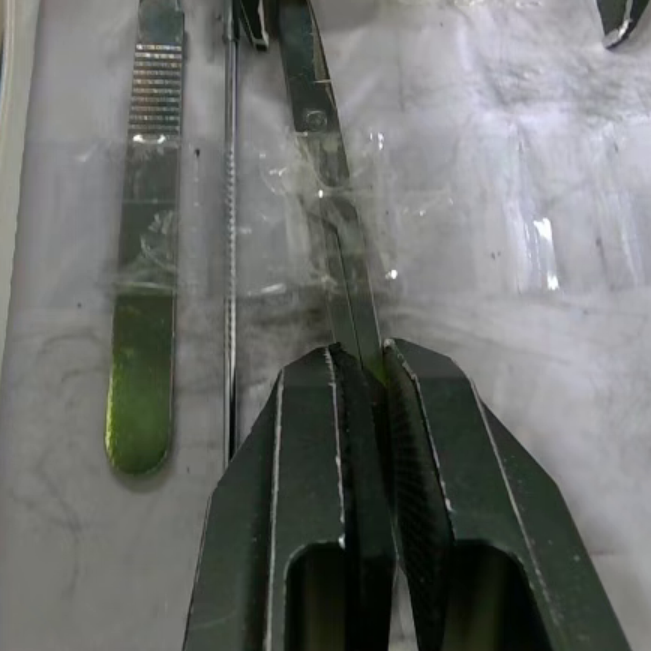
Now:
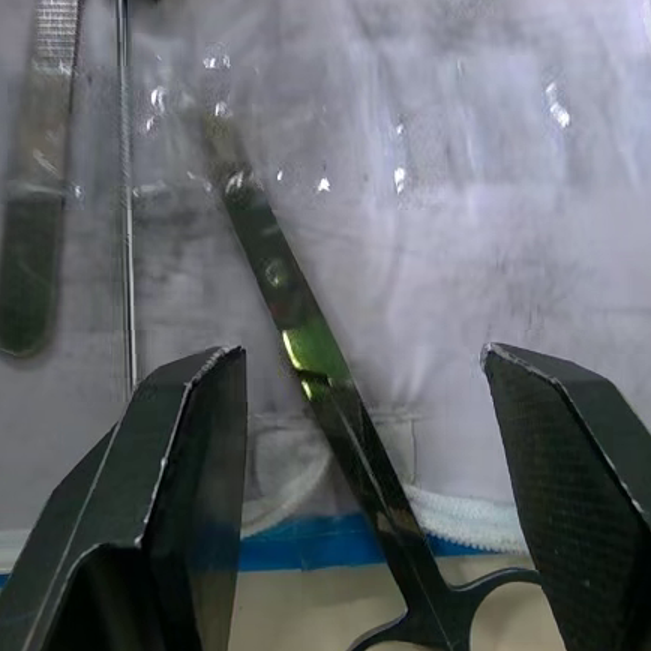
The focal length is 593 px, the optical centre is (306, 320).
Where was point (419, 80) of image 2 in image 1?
[562, 155]
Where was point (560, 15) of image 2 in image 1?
out of view
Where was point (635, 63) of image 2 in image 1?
out of view
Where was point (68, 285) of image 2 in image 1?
[183, 396]
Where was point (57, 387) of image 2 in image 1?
[176, 514]
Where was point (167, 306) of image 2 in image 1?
hidden
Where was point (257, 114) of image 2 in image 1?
[384, 196]
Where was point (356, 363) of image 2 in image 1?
hidden
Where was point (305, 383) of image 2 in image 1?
moved
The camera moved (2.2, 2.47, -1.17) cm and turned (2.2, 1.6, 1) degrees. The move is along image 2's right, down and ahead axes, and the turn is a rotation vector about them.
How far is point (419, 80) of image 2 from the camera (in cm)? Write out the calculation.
Same point in image 1: (562, 155)
Lens distortion: small
With the camera's turn undone = (562, 155) rotated by (-2.2, -1.6, -1) degrees = (538, 177)
Shift in x = 538 − 419 = 119 px
Pixels from centre = 538 − 306 = 232 px
Depth = (focal length × move right − pixels from centre × move ahead) / shift = (593 × 2.2 − 232 × (-1.17)) / 119 = (1304.6 − (-271.44)) / 119 = 1576.04 / 119 = 13.2 cm
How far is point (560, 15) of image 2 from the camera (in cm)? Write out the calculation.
Same point in image 1: out of view, so can't triangulate
Depth ≈ 13.9 cm
